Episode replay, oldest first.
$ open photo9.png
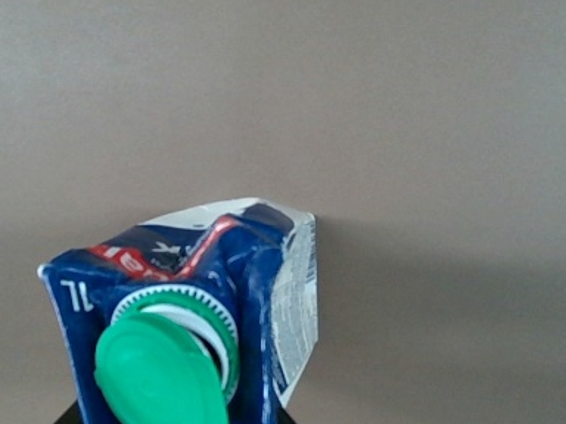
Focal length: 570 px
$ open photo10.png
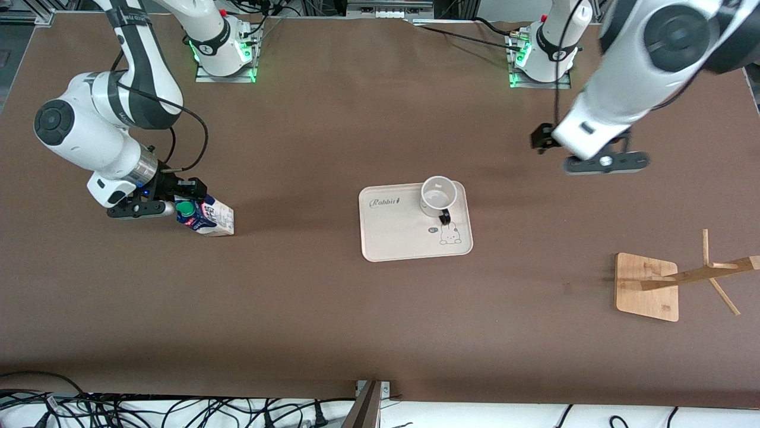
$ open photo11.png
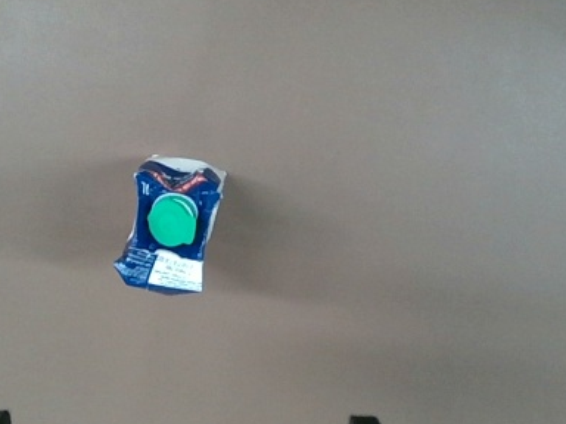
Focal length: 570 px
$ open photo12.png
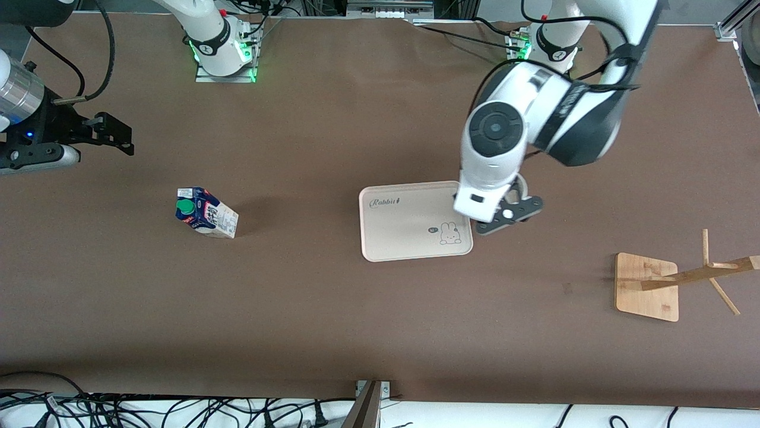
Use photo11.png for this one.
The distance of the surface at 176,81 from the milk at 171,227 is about 229 millimeters.
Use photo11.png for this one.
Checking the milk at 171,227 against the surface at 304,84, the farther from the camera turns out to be the surface at 304,84.
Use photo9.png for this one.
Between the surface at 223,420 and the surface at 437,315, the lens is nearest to the surface at 223,420.
